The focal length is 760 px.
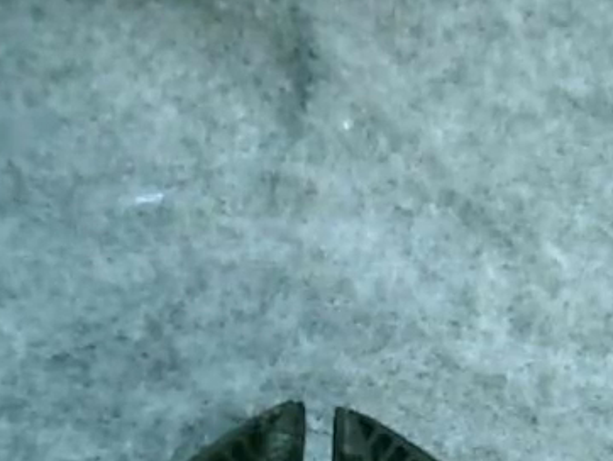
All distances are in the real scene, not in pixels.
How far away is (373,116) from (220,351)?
0.166ft

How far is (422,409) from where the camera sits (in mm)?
131

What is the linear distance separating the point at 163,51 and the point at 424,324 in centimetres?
6.8

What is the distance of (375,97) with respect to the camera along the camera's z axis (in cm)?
14.2

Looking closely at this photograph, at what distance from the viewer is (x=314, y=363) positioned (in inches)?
5.21

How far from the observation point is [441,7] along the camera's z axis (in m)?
0.146

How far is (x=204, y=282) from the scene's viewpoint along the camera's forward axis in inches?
5.31

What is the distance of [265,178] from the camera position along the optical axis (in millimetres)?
139

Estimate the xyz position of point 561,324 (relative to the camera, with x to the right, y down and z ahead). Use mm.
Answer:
(46, 17, 135)

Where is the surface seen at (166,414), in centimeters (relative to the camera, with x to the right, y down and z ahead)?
(-2.4, 3.1, 13.0)

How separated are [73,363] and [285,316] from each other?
1.43 inches

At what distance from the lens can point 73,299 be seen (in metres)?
0.134

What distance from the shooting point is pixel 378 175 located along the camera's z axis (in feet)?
0.456

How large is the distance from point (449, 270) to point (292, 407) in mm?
38

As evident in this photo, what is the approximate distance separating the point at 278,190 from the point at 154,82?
0.097 ft

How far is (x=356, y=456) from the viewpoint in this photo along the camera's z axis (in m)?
0.109

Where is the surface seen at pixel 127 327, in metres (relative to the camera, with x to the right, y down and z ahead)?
(-0.030, 0.017, 0.133)

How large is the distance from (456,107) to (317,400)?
0.059m
